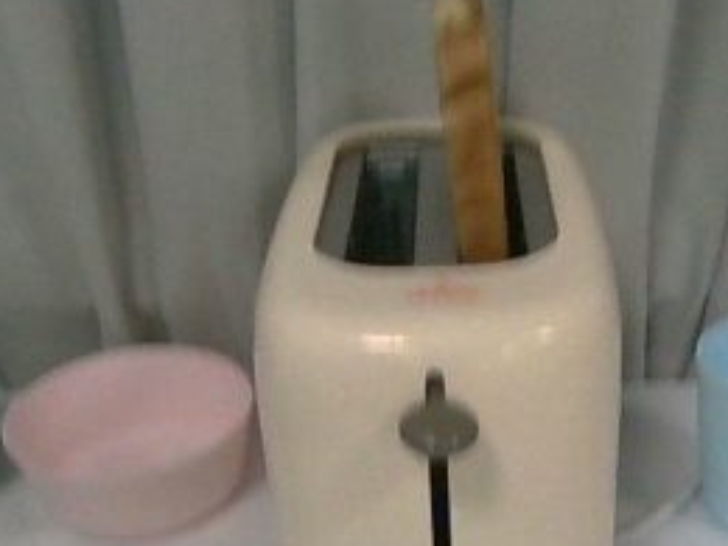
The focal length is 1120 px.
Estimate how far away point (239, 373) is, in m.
0.559
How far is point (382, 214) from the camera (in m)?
0.477
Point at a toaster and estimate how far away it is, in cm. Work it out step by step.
Pixel: (438, 396)
Edge pixels: (259, 404), (617, 404)
Apparent size = 617 - 259 = 358 px
Physical size ≈ 12.1 cm
Distance from the camera = focal length * physical size / apparent size = 1120 * 12.1 / 358 = 37.9 cm
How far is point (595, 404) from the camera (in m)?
0.372
